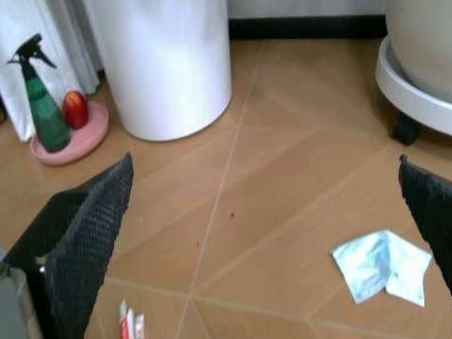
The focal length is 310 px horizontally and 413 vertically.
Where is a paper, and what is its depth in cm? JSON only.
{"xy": [378, 261], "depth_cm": 52.0}
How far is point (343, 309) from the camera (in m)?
0.49
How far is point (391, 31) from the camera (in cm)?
70.3
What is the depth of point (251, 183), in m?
0.70
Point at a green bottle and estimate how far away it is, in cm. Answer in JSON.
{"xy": [51, 131], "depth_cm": 83.1}
